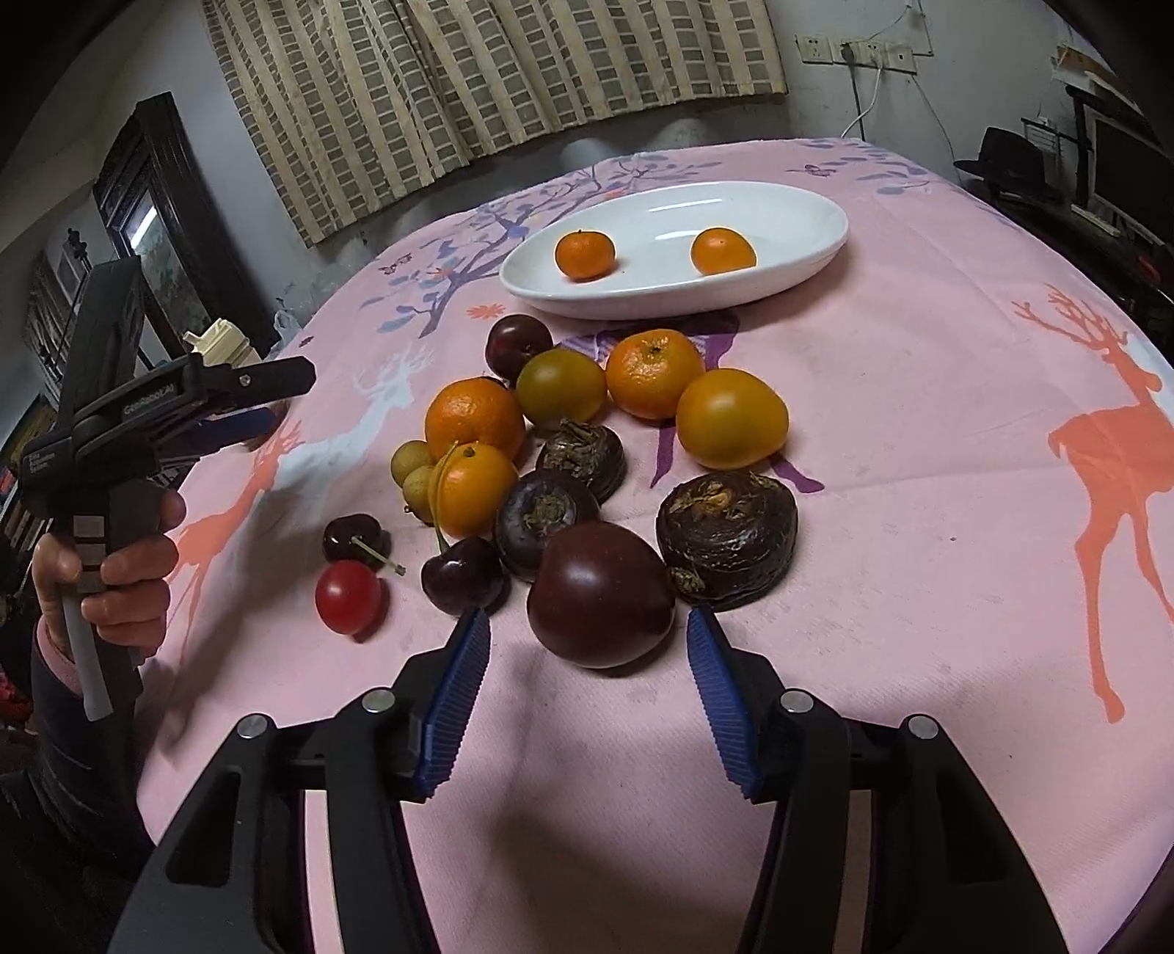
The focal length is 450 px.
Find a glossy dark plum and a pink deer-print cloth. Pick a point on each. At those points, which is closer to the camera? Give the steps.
Glossy dark plum: at (601, 594), depth ≈ 11.1 cm
Pink deer-print cloth: at (918, 455), depth ≈ 13.6 cm
Depths: 11.1 < 13.6
Closer to the camera: glossy dark plum
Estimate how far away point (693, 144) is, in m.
0.863
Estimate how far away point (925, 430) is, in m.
0.141
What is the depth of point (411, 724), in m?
0.070
